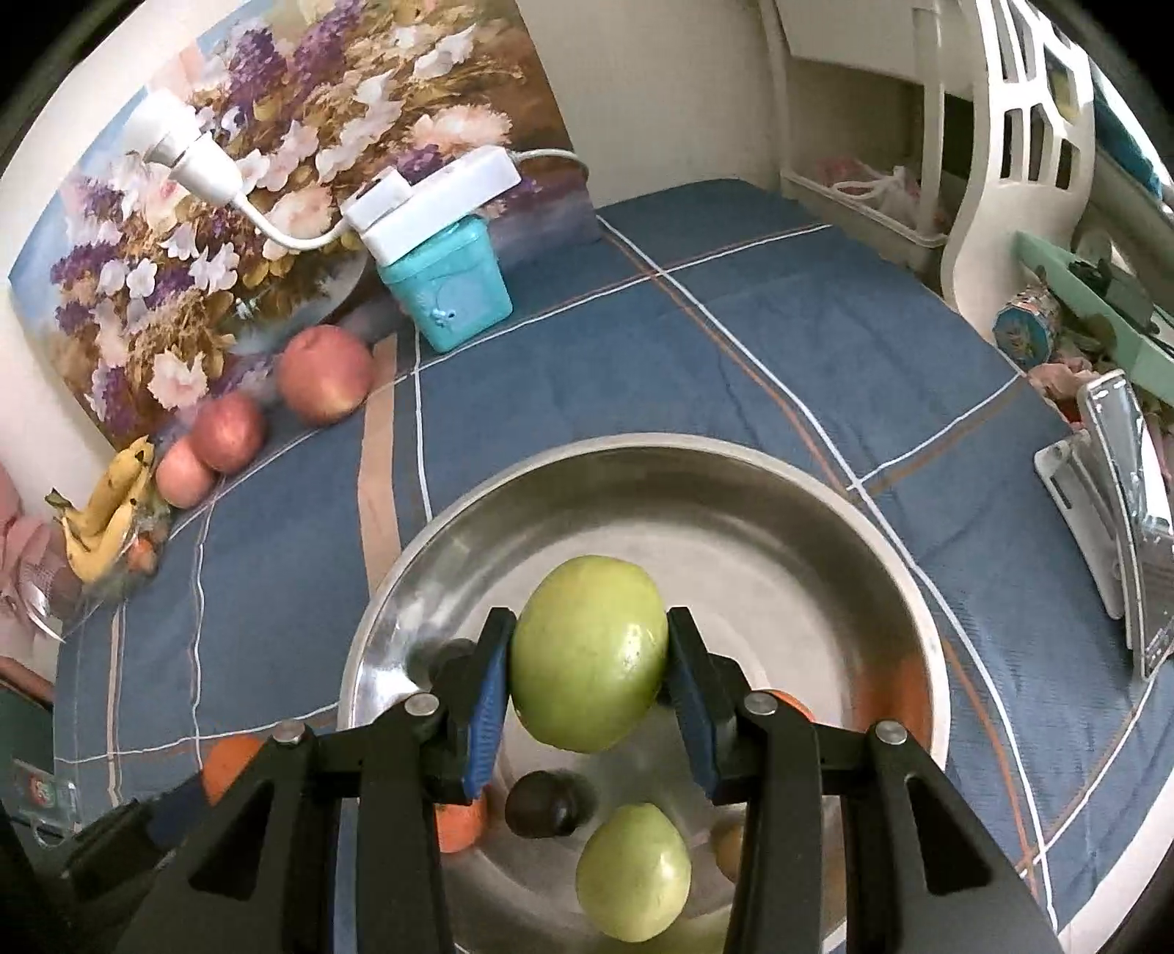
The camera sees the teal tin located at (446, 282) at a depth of 0.281 meters.
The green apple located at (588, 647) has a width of 0.037 meters.
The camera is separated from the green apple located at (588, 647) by 0.097 meters.
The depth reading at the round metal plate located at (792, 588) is 0.171 meters.
